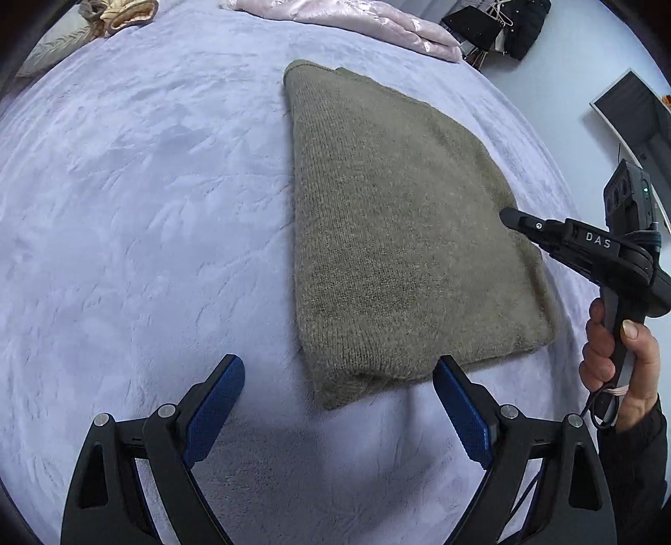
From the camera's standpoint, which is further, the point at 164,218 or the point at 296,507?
the point at 164,218

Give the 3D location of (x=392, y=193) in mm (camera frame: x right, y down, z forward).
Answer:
(31, -51, 130)

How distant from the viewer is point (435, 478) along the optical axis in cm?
11.2

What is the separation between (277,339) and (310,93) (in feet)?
0.554

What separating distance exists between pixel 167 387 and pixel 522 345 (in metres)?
0.219

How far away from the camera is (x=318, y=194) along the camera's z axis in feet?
0.393

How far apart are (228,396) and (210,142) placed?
0.153 m

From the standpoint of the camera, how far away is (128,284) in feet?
0.324

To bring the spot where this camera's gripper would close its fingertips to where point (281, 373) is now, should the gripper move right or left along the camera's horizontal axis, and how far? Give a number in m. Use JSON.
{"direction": "left", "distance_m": 0.024}

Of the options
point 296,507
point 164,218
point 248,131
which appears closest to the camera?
point 296,507

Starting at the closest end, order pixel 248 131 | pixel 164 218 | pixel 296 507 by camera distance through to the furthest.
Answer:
pixel 296 507, pixel 164 218, pixel 248 131

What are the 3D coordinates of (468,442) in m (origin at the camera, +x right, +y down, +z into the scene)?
(0.046, 0.053, 0.068)

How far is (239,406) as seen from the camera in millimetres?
99

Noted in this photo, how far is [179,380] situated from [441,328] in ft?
0.416

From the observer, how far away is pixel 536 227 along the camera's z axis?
6.88 inches

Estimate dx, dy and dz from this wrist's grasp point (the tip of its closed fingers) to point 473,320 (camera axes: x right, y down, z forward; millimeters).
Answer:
(82, -15, 6)

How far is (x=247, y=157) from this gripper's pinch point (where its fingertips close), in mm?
130

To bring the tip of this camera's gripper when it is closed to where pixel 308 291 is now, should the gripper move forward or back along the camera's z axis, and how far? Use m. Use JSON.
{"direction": "back", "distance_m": 0.022}

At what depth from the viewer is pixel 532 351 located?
167 mm

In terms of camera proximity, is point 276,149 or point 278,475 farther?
point 276,149

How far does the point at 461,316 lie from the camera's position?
0.434 ft

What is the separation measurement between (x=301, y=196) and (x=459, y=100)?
356mm

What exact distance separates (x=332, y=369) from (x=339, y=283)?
0.036 m

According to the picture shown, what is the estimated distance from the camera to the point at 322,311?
0.105 meters

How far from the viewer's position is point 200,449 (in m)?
0.061

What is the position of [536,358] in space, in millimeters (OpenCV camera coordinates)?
(172, 60, 166)
